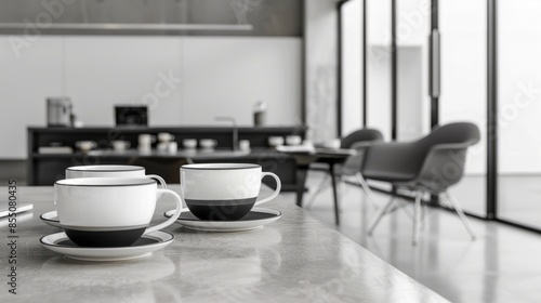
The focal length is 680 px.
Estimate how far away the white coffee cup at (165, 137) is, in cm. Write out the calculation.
Edges: (157, 137), (174, 137)
Actual size ≈ 19.0 cm
Apparent size = 174 - 157 = 17 px
Depth = focal length × actual size / apparent size = 680 × 19.0 / 17 = 760.0 cm
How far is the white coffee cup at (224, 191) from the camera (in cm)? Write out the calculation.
Edges: (180, 188), (281, 188)
Actual size ≈ 15.1 cm
Apparent size = 281 - 180 = 101 px
Depth = focal length × actual size / apparent size = 680 × 15.1 / 101 = 101.7 cm
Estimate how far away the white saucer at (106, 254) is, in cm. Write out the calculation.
Edges: (39, 242), (173, 241)
Actual size ≈ 15.1 cm
Apparent size = √((173 - 39)² + (242 - 241)²) = 134 px
Depth = focal length × actual size / apparent size = 680 × 15.1 / 134 = 76.6 cm
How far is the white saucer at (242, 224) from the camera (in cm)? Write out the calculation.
Edges: (177, 219), (280, 218)
Actual size ≈ 15.3 cm
Apparent size = √((280 - 177)² + (219 - 218)²) = 103 px
Depth = focal length × actual size / apparent size = 680 × 15.3 / 103 = 101.0 cm
